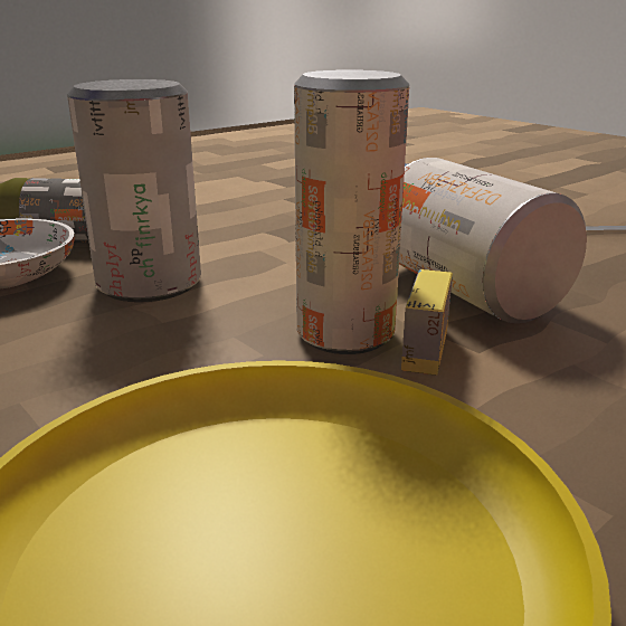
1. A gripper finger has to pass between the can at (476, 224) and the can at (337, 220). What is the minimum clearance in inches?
1.4
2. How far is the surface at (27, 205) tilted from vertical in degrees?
25
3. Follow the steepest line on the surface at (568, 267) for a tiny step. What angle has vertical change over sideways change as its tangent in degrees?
90
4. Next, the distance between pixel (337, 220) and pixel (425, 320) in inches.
2.4
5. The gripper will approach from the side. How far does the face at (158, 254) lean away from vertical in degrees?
0
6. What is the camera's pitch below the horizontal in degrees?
25
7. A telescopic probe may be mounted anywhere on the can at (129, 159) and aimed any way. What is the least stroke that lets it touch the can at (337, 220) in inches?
3.3
